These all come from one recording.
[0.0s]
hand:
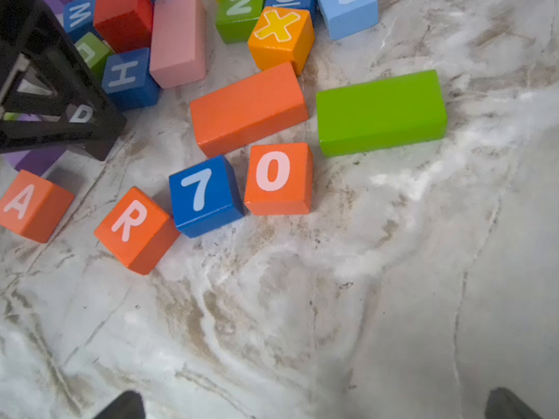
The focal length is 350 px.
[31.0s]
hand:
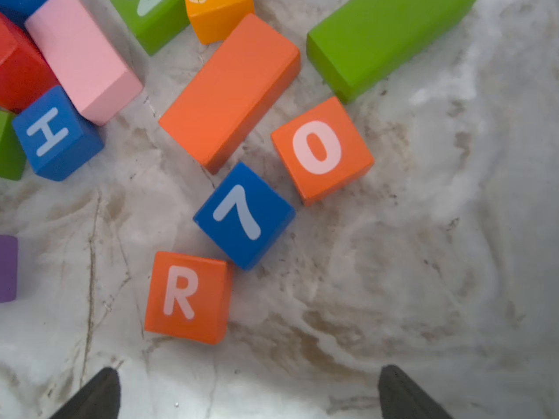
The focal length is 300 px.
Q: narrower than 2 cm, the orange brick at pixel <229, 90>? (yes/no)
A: no
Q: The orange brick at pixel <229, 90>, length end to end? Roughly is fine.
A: about 6 cm
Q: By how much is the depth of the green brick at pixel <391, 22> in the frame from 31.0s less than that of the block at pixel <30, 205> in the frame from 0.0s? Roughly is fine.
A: 7 cm
